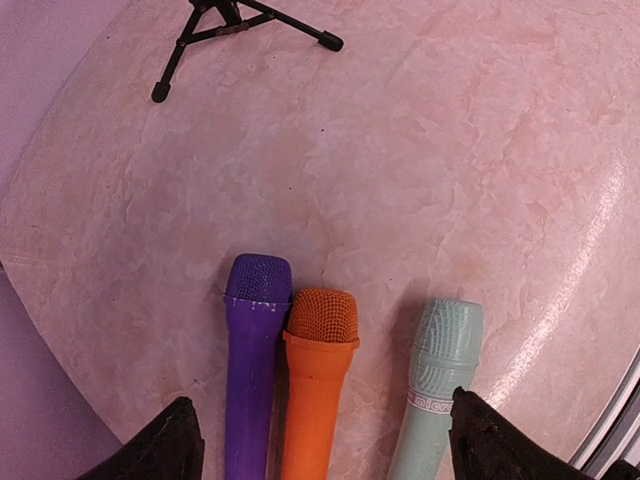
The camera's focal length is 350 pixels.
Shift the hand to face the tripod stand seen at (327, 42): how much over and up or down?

0.6 cm to the right, 12.1 cm up

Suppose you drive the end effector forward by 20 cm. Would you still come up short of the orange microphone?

no

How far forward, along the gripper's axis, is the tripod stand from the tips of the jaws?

~26.0 cm

